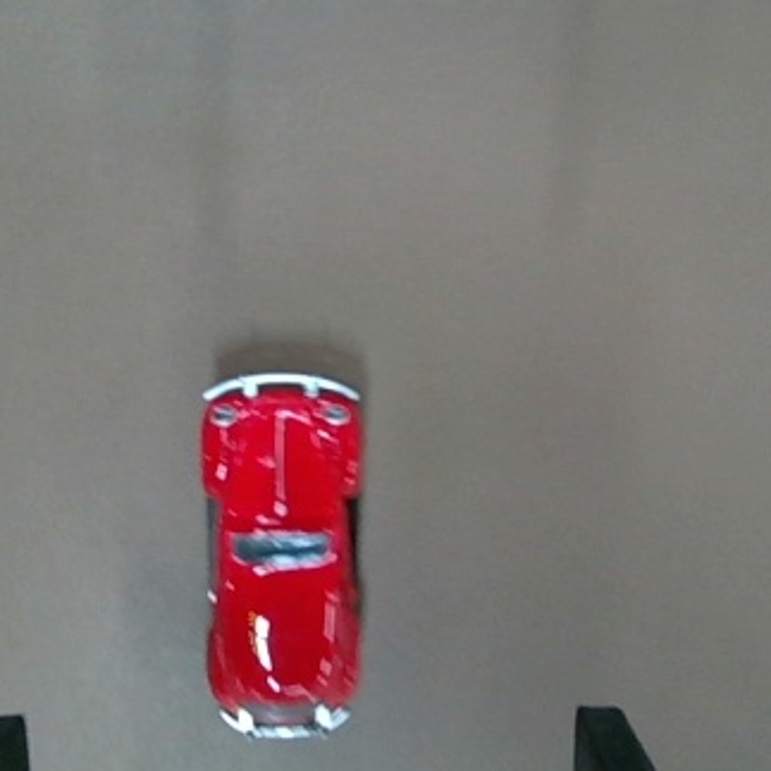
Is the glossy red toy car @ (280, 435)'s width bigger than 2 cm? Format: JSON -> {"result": true}
